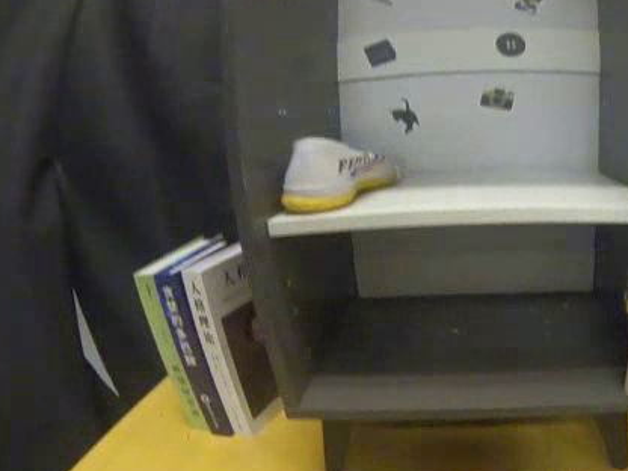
Tell me: the dark shoe cabinet near (267, 94) or the spot at (572, 126), which is nearer the camera?
the dark shoe cabinet near (267, 94)
Tell me: the spot at (470, 98) or the spot at (394, 467), which is nearer the camera?
the spot at (394, 467)
Tell me: the spot at (375, 168) or the spot at (215, 270), which is nearer the camera?
the spot at (375, 168)
The dark shoe cabinet near (267, 94) is how far from the spot at (483, 109)?
31.1 cm
